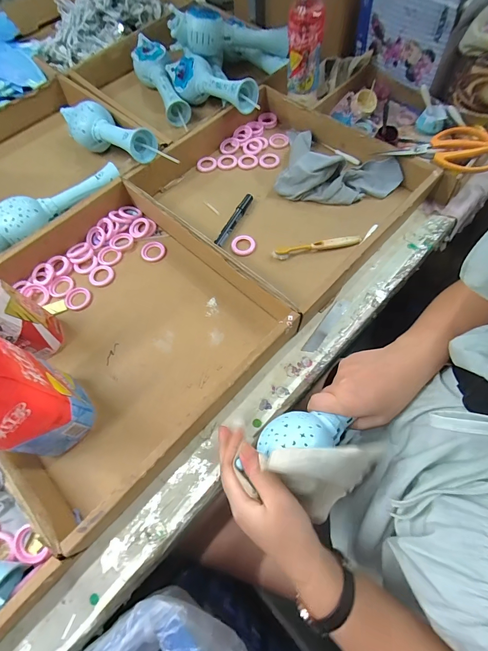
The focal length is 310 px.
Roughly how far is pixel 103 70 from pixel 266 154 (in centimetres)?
40.9

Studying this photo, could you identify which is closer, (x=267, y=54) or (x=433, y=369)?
(x=433, y=369)

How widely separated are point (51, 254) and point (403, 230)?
22.30 inches

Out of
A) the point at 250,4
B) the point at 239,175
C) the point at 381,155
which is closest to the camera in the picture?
the point at 381,155

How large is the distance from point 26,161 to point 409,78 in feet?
2.442

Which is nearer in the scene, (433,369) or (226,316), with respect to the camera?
(433,369)

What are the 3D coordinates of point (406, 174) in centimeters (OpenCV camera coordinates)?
(27.2, -25.2, 52.5)

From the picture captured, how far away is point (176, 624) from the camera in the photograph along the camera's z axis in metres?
0.288

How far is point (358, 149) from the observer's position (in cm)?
54.5

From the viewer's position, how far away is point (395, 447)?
14.14 inches

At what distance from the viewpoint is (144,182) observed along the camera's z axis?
533 mm

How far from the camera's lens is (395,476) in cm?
30.2

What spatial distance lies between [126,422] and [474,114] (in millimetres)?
768

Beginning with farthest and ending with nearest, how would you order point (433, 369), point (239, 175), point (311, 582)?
point (239, 175) → point (433, 369) → point (311, 582)

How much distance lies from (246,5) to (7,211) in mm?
749

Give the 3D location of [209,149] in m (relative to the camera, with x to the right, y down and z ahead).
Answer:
(-0.067, -0.340, 0.606)

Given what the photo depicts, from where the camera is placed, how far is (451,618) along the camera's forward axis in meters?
0.226

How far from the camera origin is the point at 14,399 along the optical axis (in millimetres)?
263

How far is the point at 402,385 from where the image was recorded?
0.322m

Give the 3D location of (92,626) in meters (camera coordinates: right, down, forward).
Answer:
(-0.149, 0.297, 0.309)

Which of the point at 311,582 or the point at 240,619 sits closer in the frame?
the point at 311,582

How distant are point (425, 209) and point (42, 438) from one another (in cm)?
62.5

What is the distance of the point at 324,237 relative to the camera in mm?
510
